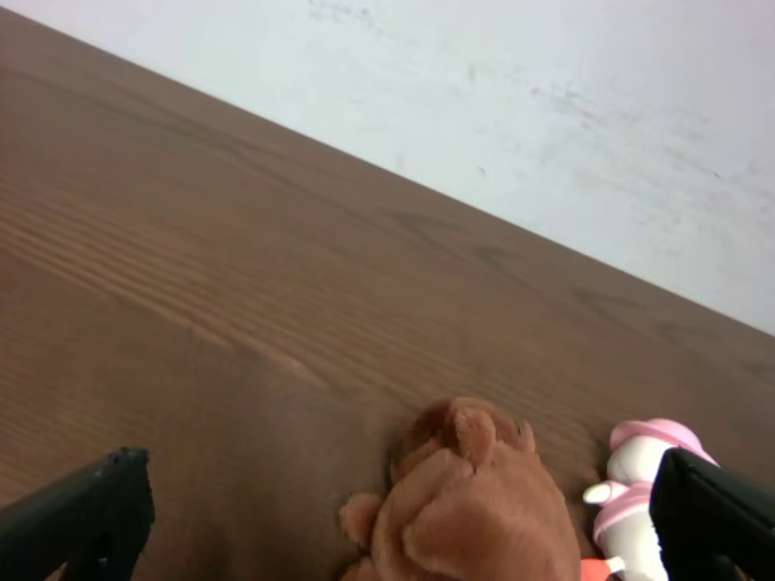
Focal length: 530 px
### What tool-frame translation puts the tip on the plush at column 467, row 523? Reply in plain English.
The fingertips need to go 2.6 centimetres to the right, 7.9 centimetres down and 5.6 centimetres forward.

